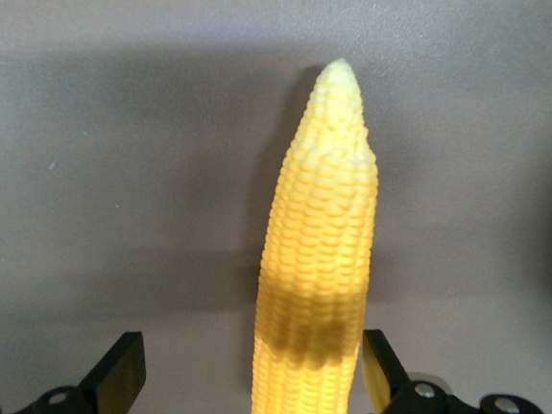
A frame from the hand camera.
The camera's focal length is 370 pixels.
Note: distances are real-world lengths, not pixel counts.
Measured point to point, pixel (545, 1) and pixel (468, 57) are 3.2 cm apart.
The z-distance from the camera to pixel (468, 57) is 14.4 cm.
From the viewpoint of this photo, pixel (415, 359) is 20.3 cm away.
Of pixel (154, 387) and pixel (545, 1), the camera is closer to pixel (545, 1).
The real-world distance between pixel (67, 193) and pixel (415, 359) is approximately 19.7 cm.
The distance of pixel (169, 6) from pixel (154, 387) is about 19.8 cm.
